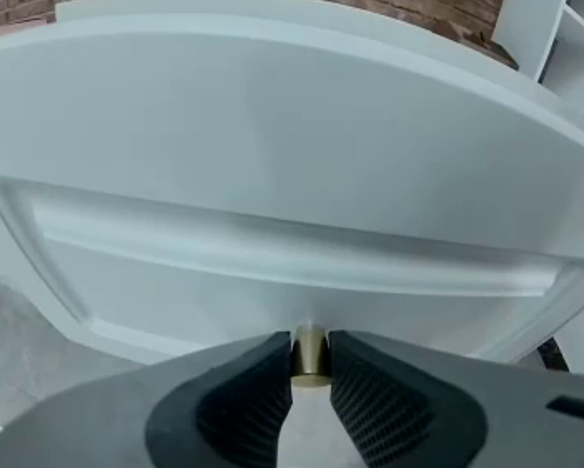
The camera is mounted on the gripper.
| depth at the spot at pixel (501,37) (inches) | 17.4 |
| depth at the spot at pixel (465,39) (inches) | 15.6 |
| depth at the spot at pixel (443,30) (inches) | 18.1 |
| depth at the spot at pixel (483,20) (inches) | 19.7 |
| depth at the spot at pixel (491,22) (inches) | 19.6 |
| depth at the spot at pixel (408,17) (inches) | 21.3 |
